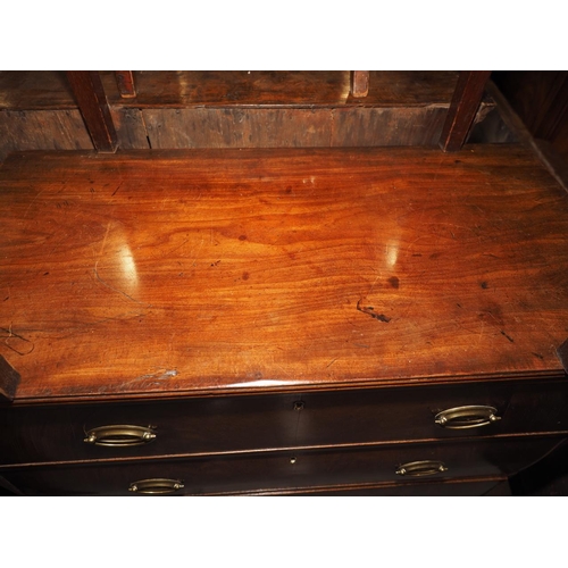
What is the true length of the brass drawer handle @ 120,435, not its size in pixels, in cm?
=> 10.6 cm
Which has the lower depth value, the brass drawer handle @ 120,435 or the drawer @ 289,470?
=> the brass drawer handle
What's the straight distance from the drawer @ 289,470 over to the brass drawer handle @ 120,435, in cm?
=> 32.8 cm
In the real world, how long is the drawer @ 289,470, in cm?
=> 97.0 cm
